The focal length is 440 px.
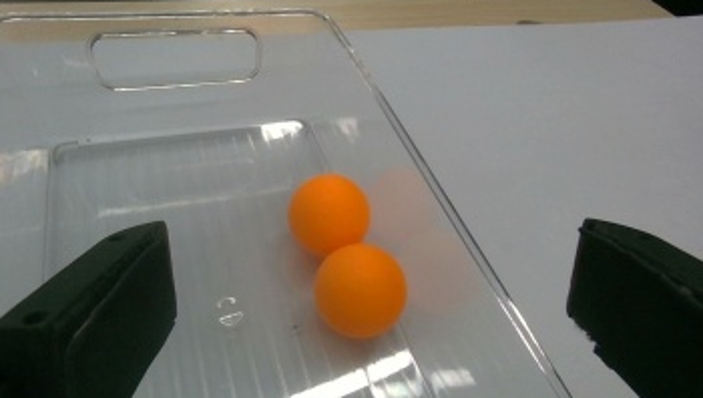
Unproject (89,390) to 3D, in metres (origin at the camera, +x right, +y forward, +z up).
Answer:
(-0.038, 0.060, -0.028)

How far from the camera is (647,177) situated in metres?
0.330

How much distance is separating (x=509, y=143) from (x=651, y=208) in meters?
0.104

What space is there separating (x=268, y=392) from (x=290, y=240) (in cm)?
7.9

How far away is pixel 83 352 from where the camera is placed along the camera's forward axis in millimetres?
59

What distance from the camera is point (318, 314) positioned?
207mm

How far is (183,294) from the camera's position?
7.86 inches

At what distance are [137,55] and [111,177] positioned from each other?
117mm

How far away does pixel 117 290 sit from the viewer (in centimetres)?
6.8

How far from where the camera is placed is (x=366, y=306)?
0.176m

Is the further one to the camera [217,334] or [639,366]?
[217,334]

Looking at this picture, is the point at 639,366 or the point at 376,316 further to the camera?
the point at 376,316

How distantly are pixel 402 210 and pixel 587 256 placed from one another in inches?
6.88

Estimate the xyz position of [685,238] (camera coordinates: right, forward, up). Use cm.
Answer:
(21.9, 29.5, -2.6)

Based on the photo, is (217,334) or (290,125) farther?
(290,125)

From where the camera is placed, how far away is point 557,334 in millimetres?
227

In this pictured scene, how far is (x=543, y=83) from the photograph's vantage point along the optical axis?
388mm
